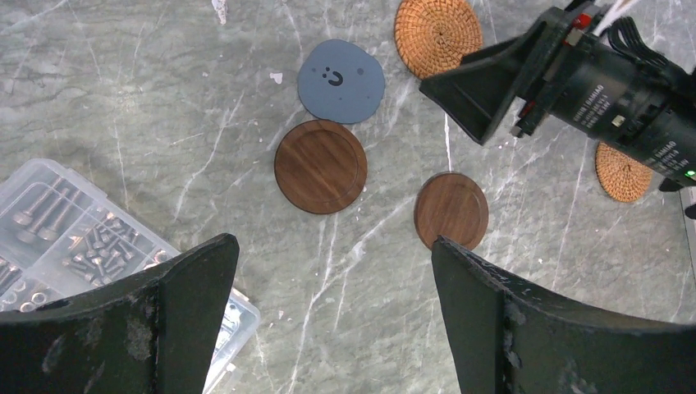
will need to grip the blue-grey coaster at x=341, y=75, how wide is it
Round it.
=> It's about 0.08 metres across.
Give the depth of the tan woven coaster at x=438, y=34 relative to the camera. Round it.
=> Somewhere near 0.38 metres.
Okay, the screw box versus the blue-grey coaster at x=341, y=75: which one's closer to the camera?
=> The screw box, by the look of it.
